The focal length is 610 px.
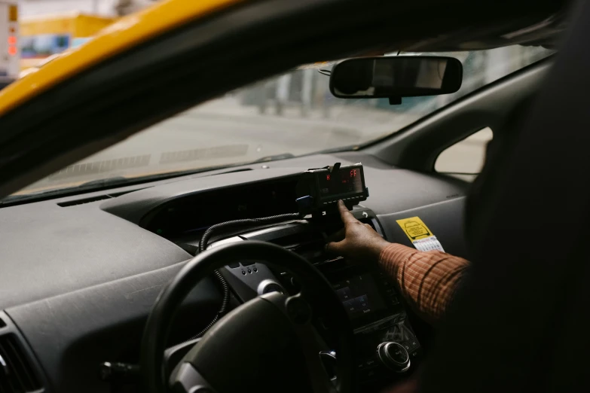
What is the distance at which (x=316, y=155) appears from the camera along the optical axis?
398cm

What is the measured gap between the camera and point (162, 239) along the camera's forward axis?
8.27 ft

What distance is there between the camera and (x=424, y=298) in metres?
2.05

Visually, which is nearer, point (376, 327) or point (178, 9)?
point (178, 9)

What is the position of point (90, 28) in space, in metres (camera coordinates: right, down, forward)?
(-3.64, -2.99, 10.94)

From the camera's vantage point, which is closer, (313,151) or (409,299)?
(409,299)

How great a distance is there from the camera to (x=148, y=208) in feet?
8.75

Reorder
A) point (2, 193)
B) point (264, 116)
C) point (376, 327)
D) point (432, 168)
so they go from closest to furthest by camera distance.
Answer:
point (2, 193), point (376, 327), point (432, 168), point (264, 116)

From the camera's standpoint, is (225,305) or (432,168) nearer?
(225,305)

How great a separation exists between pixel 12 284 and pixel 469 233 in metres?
1.52

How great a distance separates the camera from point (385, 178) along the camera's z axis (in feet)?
12.2

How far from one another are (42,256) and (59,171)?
137cm

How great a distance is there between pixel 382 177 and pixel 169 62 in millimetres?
2995

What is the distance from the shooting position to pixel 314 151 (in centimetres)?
418

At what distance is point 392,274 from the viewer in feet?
7.63

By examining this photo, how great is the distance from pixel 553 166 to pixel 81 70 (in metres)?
0.66

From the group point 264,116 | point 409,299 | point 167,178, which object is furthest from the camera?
point 264,116

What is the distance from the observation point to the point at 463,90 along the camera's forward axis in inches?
136

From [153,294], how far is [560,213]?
1.65m

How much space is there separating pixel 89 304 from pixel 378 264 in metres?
1.08

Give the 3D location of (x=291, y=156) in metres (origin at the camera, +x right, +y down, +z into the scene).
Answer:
(-0.02, -0.26, 3.91)

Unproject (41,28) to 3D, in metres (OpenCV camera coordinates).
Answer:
(-5.15, -3.42, 12.46)

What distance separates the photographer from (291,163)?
369 centimetres
